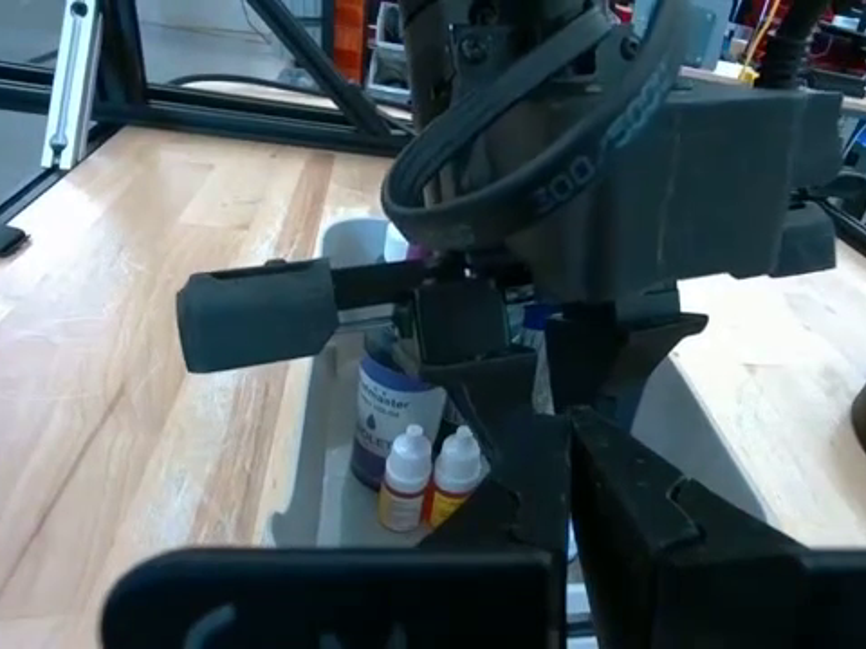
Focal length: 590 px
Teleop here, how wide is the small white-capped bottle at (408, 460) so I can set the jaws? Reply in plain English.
My estimate is 0.6 inches.
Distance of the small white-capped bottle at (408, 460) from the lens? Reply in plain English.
The camera is 8.3 inches from the small white-capped bottle at (408, 460).
